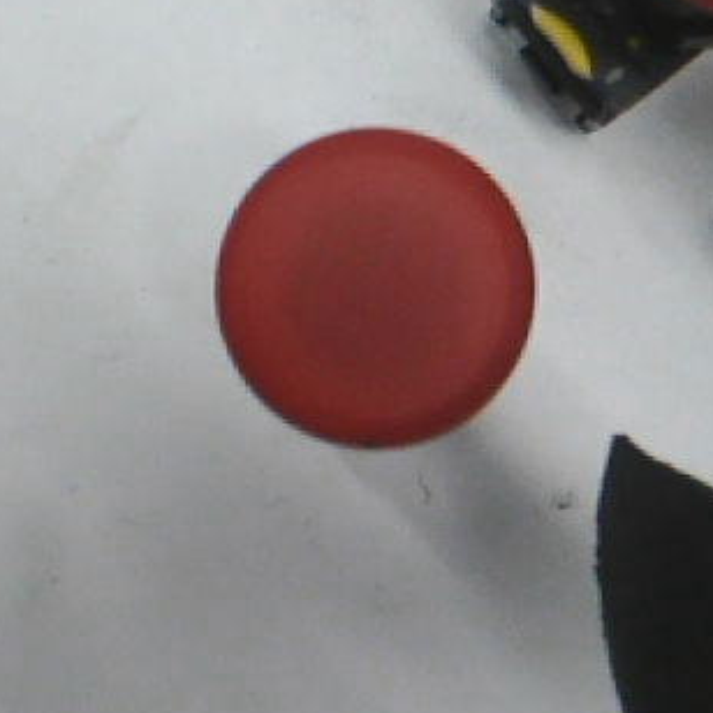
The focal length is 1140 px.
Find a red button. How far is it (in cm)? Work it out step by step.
Location: (376, 260)
Endpoints: (218, 288), (533, 288)
Span in pixels = 533 - 218 = 315 px
Actual span ~ 3.8 cm
Distance = focal length * actual span / span in pixels = 1140 * 3.8 / 315 = 13.8 cm
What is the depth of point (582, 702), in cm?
20.4
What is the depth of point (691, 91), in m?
0.210
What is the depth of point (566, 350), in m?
0.208
